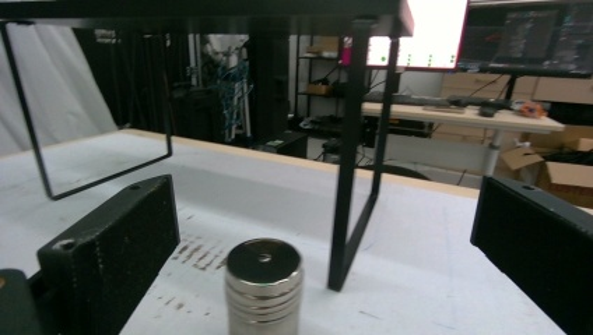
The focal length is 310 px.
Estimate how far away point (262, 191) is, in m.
0.418
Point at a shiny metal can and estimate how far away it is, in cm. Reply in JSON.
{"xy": [265, 268], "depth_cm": 15.1}
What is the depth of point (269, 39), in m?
2.384
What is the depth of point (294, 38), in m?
3.173
